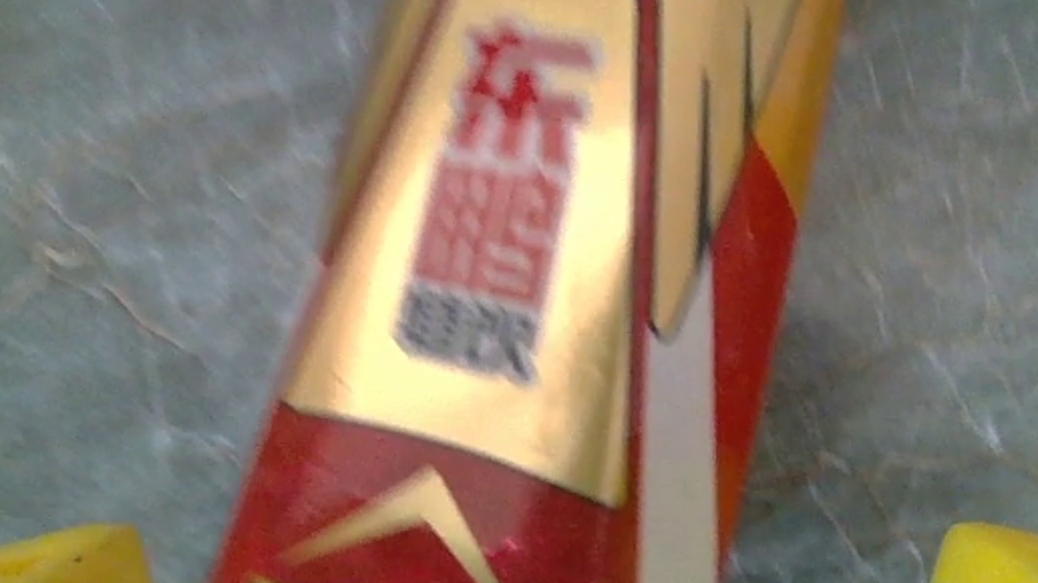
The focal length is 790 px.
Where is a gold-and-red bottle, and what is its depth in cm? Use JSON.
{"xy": [477, 543], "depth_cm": 8.0}
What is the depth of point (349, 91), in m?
0.165
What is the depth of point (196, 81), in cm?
17.5
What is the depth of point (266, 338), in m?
0.163
